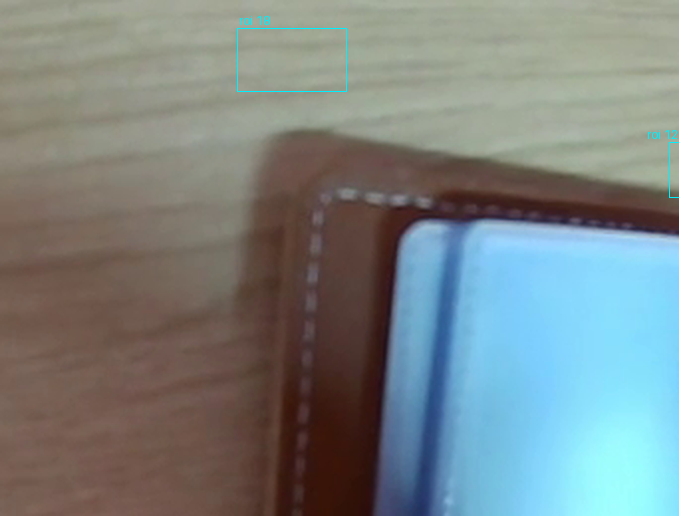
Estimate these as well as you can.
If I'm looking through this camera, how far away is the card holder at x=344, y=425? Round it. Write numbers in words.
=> nine centimetres
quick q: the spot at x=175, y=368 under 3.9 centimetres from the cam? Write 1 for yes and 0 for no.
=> 0
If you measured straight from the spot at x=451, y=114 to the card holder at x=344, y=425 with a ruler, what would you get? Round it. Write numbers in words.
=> four centimetres
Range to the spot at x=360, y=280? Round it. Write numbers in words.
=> nine centimetres
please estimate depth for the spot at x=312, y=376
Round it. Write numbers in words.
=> nine centimetres
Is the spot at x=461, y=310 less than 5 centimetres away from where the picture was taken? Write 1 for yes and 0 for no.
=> 0
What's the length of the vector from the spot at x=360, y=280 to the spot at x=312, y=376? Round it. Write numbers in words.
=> one centimetre
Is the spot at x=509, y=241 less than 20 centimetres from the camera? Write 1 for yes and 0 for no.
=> 1
